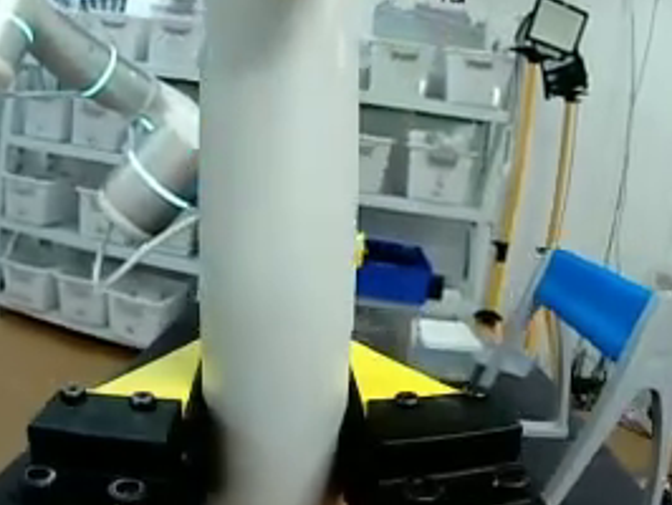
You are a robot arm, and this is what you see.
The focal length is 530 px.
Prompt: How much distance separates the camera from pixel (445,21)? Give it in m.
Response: Roughly 2.541 metres

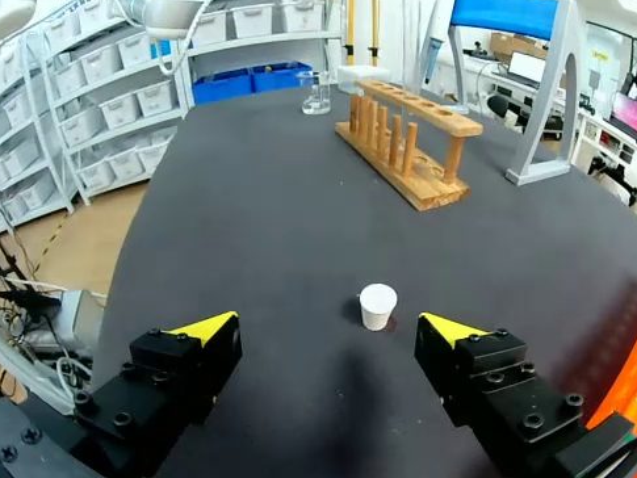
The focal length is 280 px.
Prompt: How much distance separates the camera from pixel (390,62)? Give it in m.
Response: Roughly 2.256 metres

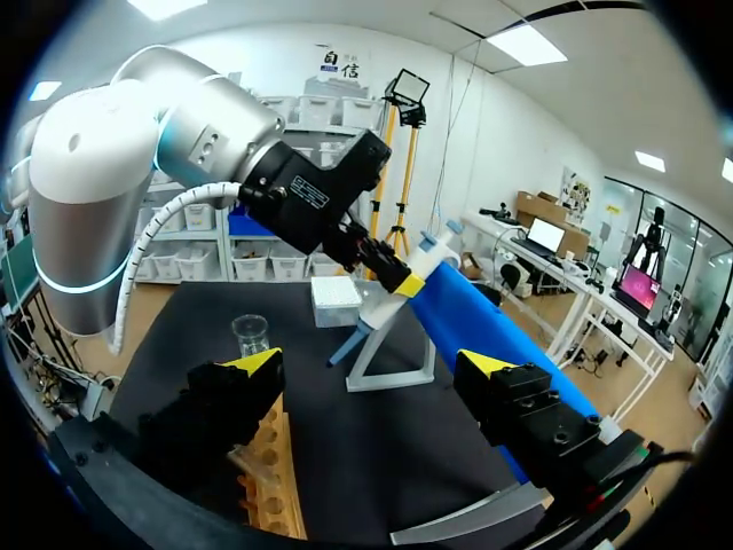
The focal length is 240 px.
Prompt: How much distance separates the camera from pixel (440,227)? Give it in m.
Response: Roughly 2.655 metres

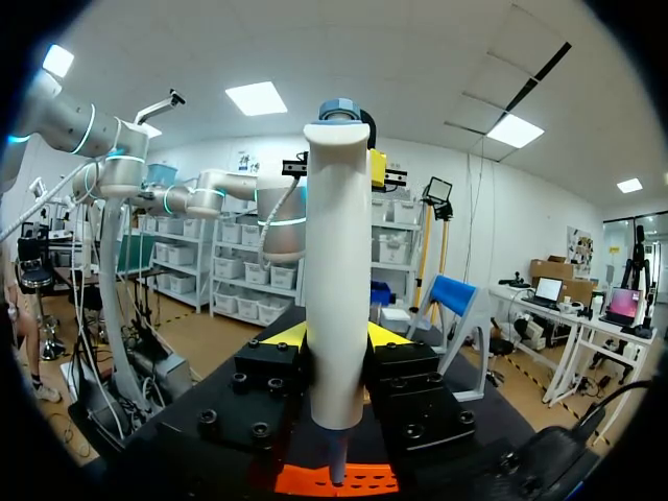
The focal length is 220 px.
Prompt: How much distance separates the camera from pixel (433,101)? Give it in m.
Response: Roughly 1.746 metres

